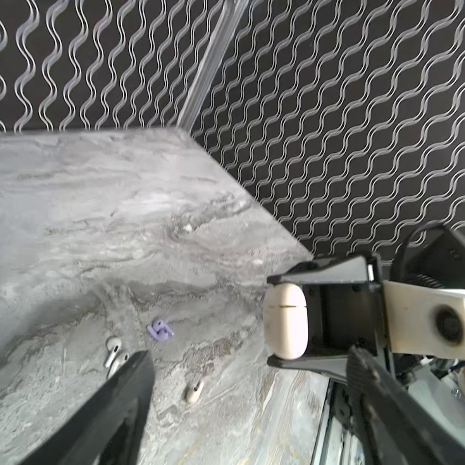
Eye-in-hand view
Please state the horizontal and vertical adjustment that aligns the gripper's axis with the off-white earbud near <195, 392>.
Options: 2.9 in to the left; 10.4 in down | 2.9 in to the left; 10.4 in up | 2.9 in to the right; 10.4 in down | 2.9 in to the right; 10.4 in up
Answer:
2.9 in to the left; 10.4 in down
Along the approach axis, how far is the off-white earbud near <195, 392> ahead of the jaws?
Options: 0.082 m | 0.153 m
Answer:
0.153 m
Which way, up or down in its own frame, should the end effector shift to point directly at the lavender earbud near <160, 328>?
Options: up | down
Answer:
down
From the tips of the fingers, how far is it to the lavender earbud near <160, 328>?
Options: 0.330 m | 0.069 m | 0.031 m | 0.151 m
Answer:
0.330 m
